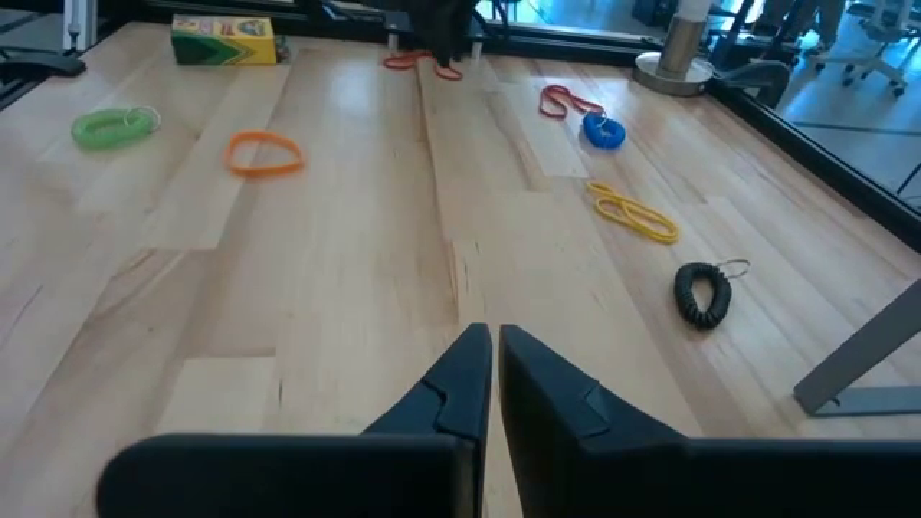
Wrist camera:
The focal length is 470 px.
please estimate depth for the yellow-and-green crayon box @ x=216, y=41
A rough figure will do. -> About 466 millimeters
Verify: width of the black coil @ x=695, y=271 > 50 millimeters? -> No
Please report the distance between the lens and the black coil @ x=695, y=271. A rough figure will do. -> About 304 millimeters
